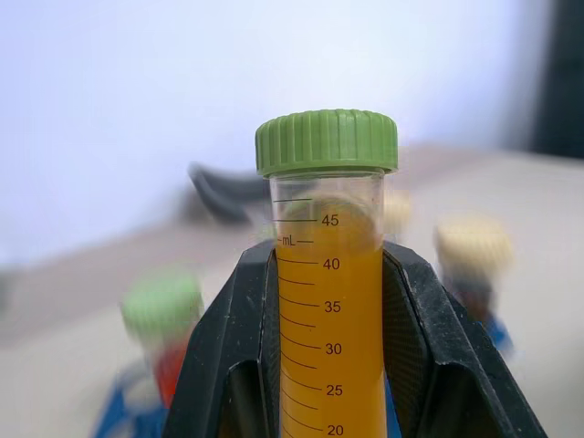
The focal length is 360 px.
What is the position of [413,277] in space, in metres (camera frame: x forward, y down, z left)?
(0.074, 0.012, -0.025)

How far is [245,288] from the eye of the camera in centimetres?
7.3

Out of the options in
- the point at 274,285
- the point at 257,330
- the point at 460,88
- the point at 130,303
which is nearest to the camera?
the point at 257,330

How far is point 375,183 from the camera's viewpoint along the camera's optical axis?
0.079m

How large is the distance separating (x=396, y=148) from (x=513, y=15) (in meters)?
1.100

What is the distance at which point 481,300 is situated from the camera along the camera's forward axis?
19.3cm

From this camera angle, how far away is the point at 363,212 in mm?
77

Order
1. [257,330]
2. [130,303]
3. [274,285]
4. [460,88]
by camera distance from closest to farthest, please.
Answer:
[257,330] → [274,285] → [130,303] → [460,88]

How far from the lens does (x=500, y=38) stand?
2.975ft

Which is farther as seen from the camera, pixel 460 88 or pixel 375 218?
pixel 460 88

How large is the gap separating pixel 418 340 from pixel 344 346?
0.022 metres

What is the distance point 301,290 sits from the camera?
80 mm

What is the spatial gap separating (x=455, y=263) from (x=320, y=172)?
0.455ft

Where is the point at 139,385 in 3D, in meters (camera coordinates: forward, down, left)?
(0.214, 0.099, 0.092)

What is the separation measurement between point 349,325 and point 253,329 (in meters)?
0.026

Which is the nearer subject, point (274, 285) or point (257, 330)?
point (257, 330)

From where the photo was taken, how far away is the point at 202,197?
53.0cm

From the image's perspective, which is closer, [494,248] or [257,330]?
[257,330]

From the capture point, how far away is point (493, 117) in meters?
0.984

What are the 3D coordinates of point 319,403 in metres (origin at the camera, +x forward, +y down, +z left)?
(0.082, 0.042, -0.006)

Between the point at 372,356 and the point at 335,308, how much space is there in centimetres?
1.6

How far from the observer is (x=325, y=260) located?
3.04 inches
